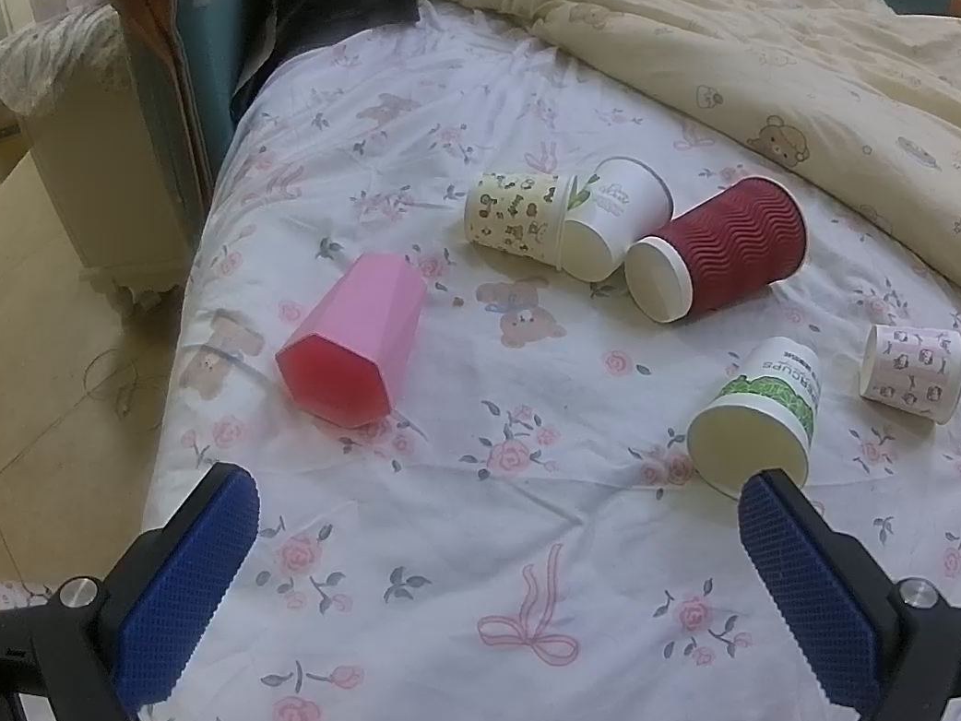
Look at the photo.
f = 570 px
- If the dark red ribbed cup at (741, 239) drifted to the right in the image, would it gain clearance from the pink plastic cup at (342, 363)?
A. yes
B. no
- A.
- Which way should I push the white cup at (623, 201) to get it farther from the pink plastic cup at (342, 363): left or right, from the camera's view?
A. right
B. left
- A.
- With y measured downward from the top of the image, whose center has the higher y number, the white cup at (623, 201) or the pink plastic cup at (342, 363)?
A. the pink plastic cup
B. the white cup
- A.
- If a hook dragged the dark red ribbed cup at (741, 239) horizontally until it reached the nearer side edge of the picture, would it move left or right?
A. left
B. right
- B.
